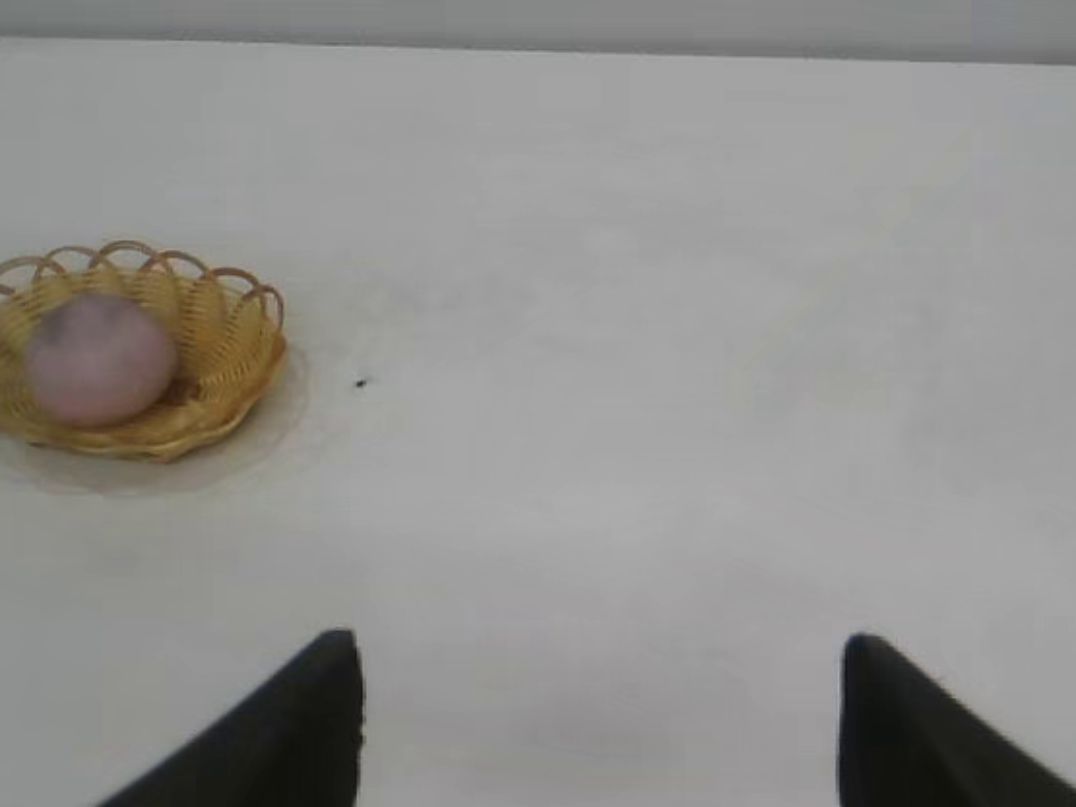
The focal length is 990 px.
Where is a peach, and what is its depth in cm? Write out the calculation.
Location: (99, 359)
Edges: (45, 413), (146, 312)
Size in the image = sqrt((146 - 45)^2 + (413 - 312)^2) = 143 px
True size: about 5.6 cm
Distance = focal length * true size / size in the image = 990 * 5.6 / 143 = 38.8 cm
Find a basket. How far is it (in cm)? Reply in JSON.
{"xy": [231, 359], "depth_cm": 42.9}
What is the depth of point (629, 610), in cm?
36.0
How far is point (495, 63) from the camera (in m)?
0.620
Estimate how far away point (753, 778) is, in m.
0.318
